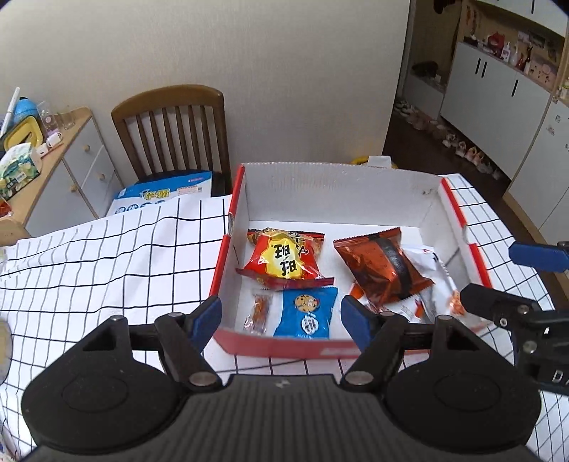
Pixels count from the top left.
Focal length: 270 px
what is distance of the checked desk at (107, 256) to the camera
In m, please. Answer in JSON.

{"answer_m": 0.362}

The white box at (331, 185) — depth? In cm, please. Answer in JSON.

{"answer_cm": 34.2}

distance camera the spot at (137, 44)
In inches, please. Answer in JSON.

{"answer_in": 24.8}

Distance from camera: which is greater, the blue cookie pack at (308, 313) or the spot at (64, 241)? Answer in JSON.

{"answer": "spot at (64, 241)"}

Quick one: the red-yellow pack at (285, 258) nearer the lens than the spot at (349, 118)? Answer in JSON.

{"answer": true}

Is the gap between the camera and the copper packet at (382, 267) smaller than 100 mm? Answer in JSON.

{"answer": false}

